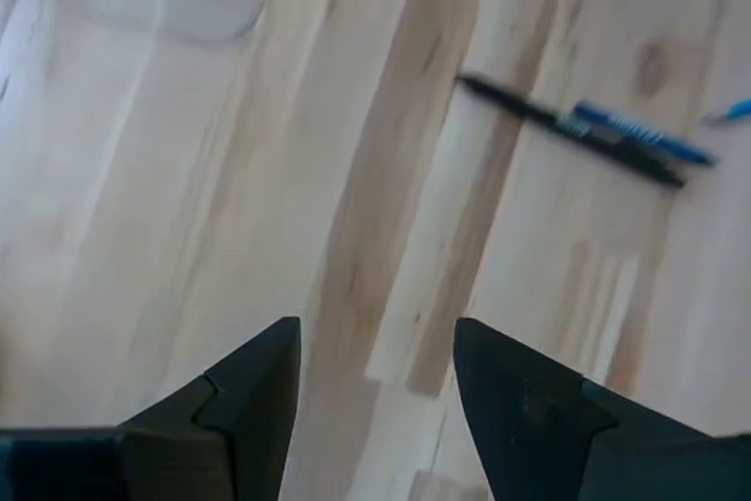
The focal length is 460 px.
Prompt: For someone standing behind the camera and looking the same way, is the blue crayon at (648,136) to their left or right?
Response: right

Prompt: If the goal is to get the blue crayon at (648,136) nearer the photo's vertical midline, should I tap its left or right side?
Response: right

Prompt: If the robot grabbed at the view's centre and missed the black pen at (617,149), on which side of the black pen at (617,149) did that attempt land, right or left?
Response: left

